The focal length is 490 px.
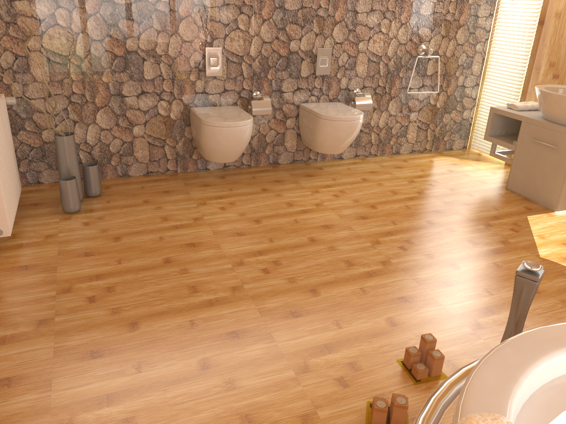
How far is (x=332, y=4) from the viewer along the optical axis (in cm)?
371

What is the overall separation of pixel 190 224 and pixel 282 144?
1333 mm

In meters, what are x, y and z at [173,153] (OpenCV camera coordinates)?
(-0.82, -0.44, 3.70)

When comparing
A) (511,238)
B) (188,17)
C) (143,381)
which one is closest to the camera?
(143,381)

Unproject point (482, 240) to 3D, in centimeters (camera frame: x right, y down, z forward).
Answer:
(120, 17, 293)

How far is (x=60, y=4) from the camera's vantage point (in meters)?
3.06

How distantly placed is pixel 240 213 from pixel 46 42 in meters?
1.64

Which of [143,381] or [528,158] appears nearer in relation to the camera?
[143,381]

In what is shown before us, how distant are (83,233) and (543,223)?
287 cm

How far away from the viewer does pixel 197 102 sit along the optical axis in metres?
3.62

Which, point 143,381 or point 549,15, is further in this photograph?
point 549,15

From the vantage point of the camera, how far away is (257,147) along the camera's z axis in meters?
3.94

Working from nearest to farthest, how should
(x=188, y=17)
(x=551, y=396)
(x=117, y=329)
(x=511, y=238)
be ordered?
(x=551, y=396) → (x=117, y=329) → (x=511, y=238) → (x=188, y=17)

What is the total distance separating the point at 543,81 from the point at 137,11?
3.14m

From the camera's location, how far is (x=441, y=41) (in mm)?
4185

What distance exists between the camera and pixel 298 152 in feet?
13.4

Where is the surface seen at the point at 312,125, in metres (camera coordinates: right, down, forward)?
(0.23, -0.66, 3.74)

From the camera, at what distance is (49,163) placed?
340cm

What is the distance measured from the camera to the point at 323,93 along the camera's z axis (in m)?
3.97

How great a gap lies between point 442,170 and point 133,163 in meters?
2.51

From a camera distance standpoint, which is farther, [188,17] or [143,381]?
[188,17]

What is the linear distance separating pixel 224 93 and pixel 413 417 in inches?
106

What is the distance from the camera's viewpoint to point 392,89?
419cm
